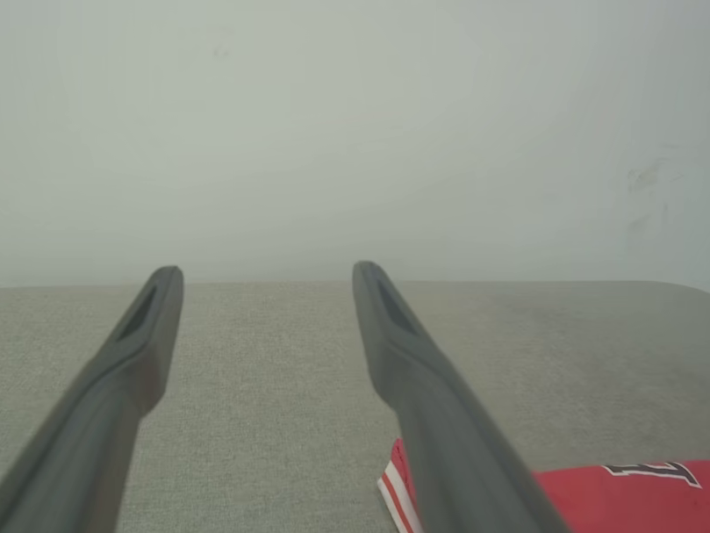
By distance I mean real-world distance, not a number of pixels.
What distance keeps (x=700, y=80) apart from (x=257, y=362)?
84.6cm

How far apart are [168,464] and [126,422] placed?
0.248 metres

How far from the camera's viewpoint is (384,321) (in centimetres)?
8.5

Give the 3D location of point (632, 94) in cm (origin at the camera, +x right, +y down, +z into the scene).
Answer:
(43.9, -27.6, 73.5)

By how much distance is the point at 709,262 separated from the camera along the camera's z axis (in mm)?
961

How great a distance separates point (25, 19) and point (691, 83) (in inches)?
39.26

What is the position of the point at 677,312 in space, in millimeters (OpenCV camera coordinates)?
(393, 55, 585)

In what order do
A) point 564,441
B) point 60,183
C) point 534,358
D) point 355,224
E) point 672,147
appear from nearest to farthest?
point 564,441
point 534,358
point 60,183
point 355,224
point 672,147

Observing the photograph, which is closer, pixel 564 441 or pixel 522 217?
pixel 564 441

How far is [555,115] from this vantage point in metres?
0.716

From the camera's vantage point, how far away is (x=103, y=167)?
0.564m

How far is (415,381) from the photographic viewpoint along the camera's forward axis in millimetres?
74

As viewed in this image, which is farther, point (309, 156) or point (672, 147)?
point (672, 147)

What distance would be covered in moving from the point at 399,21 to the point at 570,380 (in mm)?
484

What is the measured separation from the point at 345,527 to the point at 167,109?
53.3 cm

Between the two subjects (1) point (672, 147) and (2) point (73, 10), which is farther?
(1) point (672, 147)

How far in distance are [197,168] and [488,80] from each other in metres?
0.449

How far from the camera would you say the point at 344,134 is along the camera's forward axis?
0.637 m

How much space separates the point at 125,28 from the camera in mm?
496

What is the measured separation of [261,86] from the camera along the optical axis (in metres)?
0.574

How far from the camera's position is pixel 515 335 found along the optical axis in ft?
1.555

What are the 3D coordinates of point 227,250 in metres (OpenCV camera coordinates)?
(-0.204, -0.026, 0.672)

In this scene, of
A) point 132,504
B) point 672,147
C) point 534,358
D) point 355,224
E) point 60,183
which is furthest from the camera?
point 672,147
